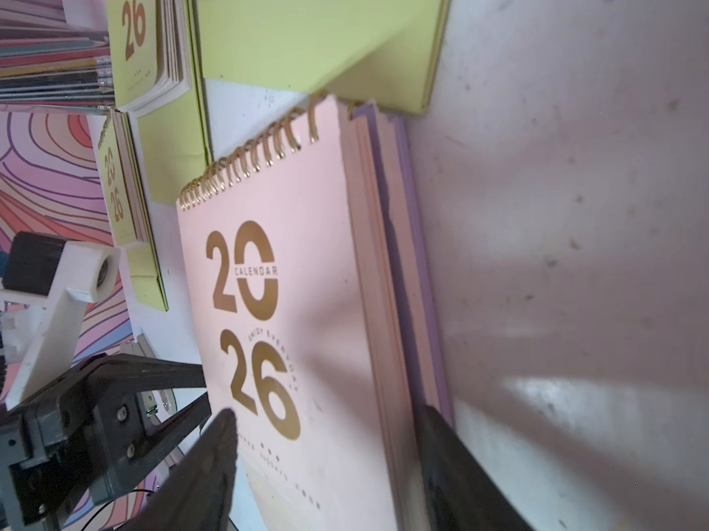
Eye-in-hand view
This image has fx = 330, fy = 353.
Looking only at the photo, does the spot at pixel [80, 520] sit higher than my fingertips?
No.
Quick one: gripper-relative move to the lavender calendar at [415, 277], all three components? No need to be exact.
Right 3 cm, up 3 cm, forward 2 cm.
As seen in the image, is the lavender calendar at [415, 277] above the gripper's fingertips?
Yes.
